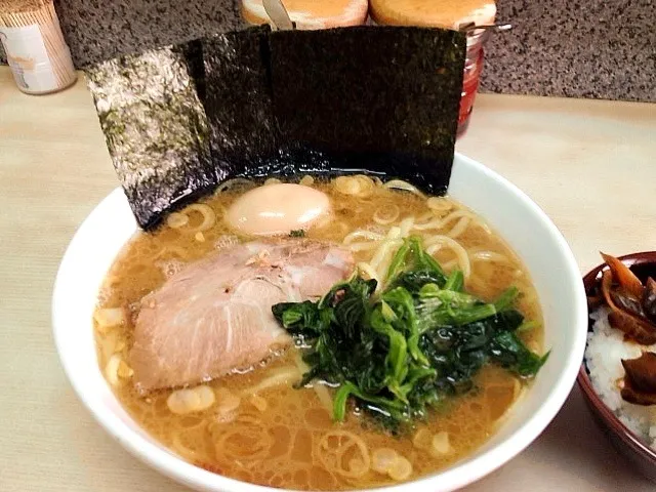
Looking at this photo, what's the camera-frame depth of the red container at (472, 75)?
56.3 cm.

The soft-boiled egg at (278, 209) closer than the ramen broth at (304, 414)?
No

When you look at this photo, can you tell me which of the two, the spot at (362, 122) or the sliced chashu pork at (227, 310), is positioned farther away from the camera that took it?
The spot at (362, 122) is the farther one.

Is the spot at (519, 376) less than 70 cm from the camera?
Yes

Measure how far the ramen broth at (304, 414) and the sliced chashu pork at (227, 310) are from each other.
It comes to 5.7 cm.

